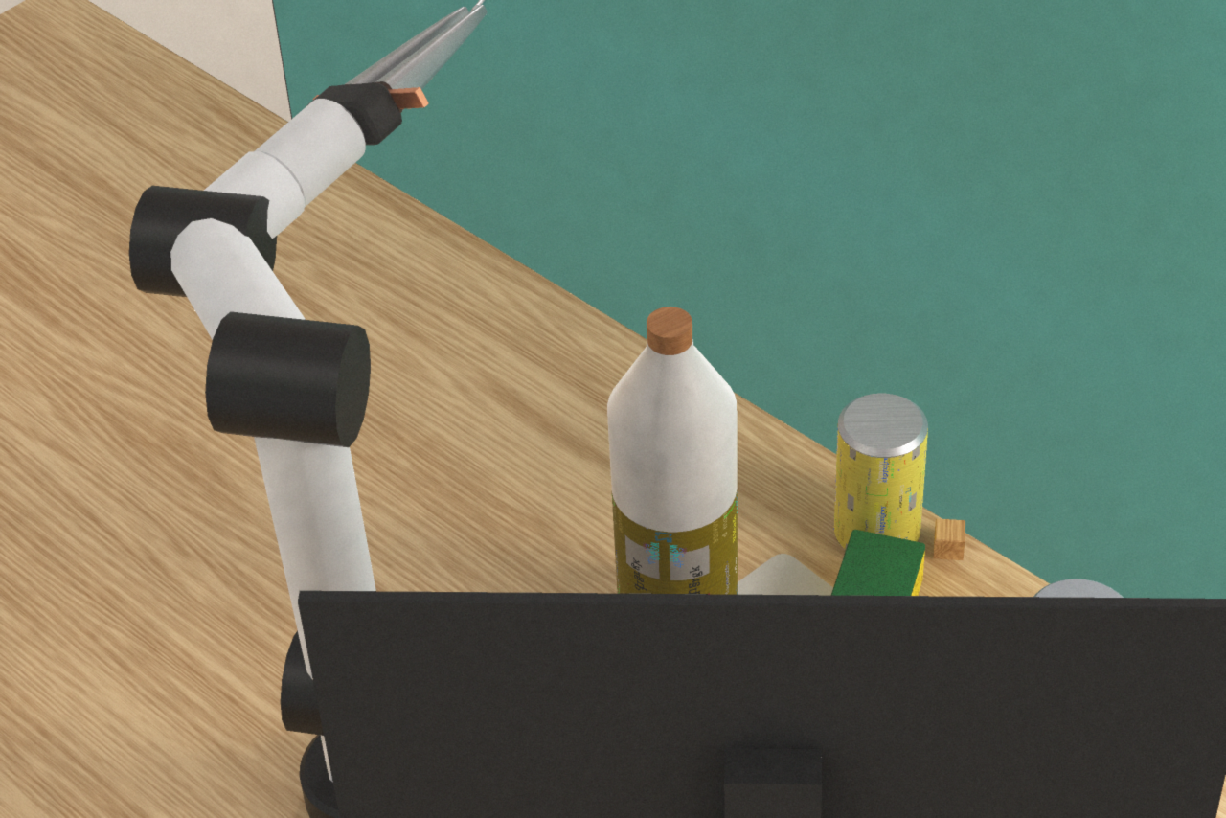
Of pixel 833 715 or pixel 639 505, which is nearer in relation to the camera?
pixel 833 715

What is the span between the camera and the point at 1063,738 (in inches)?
54.99

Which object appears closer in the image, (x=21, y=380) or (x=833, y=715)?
(x=833, y=715)

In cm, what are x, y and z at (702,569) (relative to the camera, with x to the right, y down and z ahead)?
(6.3, 11.2, 173.5)

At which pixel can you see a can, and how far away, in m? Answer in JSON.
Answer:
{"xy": [880, 467], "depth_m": 1.805}

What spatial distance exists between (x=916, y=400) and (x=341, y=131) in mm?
795

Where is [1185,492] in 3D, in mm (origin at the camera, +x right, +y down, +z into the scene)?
(487, 71, 2110)

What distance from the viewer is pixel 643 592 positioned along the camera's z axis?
1758 mm

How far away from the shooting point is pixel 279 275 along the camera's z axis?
2141 mm

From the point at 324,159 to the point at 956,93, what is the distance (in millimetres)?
604

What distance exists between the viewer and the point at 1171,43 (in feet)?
6.040

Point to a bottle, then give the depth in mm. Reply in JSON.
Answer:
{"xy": [673, 467], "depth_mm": 1657}

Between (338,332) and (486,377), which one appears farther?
(486,377)

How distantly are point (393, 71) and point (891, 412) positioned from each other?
1.446ft

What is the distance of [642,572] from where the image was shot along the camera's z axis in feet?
5.718

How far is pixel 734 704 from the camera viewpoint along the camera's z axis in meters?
1.388

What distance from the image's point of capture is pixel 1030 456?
7.320 ft

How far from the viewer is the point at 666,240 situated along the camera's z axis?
244.9 cm

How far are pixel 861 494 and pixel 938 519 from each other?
0.271 feet
